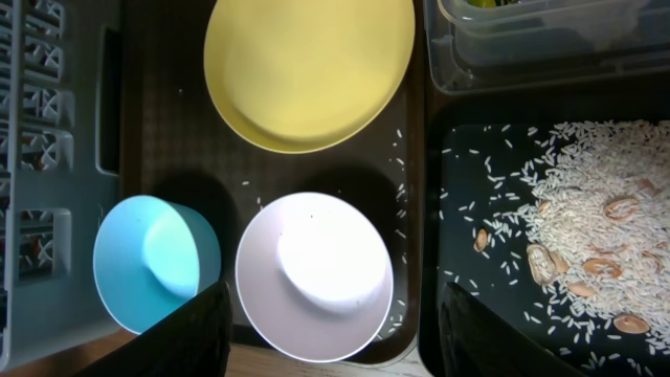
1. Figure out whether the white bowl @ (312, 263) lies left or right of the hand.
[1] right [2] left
2
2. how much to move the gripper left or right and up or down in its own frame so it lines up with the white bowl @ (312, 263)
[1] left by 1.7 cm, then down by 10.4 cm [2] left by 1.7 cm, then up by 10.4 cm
1
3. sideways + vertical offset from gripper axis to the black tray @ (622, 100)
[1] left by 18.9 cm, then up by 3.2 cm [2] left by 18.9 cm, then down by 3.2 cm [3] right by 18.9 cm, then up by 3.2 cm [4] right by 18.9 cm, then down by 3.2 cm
3
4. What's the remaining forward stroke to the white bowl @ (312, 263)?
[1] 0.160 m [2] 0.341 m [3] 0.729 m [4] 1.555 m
1
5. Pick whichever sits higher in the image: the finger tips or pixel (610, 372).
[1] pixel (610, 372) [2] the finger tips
2
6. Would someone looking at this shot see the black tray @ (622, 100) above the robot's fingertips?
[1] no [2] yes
2
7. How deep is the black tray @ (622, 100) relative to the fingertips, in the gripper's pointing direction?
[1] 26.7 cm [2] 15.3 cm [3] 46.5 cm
2
